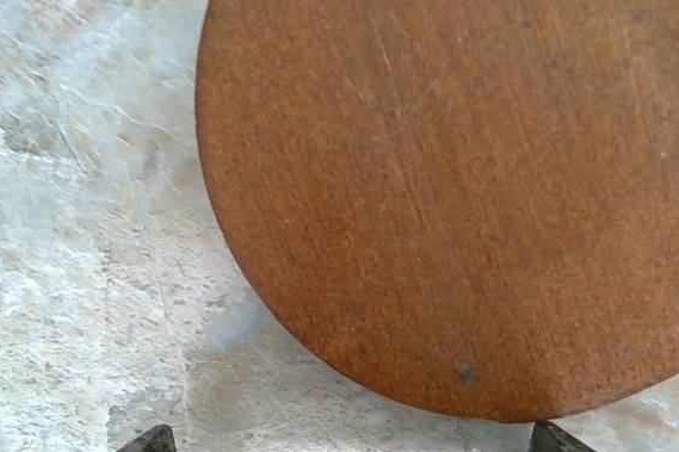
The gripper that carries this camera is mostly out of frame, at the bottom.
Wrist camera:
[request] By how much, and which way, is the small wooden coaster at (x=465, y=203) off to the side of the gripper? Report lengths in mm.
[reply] right by 20 millimetres
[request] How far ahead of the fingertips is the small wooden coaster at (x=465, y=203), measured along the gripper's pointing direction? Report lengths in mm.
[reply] 9 millimetres
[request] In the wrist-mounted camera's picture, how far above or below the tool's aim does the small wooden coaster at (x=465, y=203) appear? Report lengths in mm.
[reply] up by 49 millimetres
